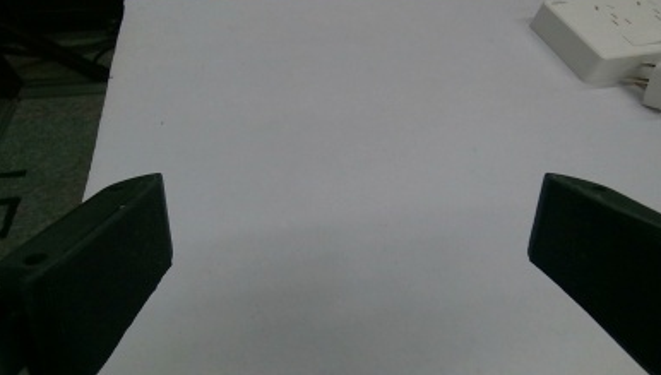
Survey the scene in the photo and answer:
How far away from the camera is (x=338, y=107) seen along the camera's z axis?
0.900 ft

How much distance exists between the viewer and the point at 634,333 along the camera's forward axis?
0.237 ft

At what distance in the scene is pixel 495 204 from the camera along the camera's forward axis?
23.2 cm

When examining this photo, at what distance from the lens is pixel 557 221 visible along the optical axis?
8.8 cm

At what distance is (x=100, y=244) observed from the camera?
66mm

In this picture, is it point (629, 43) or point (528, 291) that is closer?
point (528, 291)

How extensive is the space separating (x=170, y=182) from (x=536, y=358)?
22.2 cm

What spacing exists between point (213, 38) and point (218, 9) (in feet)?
0.154

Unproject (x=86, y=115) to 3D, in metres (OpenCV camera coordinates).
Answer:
(-0.767, -0.226, 1.147)

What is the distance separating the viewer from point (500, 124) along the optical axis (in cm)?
27.3

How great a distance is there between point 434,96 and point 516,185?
0.301ft

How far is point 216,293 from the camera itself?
7.52 inches

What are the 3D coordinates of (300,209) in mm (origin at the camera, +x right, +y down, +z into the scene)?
(-18, 13, 222)

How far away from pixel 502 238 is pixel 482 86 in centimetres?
13.7

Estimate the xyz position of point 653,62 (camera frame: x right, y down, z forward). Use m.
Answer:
(0.261, -0.101, 0.301)

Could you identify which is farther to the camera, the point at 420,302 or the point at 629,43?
the point at 629,43

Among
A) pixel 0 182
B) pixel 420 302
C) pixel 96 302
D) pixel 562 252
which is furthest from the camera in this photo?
pixel 0 182

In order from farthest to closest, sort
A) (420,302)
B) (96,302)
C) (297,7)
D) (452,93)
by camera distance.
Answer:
1. (297,7)
2. (452,93)
3. (420,302)
4. (96,302)

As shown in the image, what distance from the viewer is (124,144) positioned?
0.244 m

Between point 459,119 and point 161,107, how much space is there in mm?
217

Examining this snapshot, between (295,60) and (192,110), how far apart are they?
94 millimetres

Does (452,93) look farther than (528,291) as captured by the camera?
Yes

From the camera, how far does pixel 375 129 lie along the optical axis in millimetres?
263
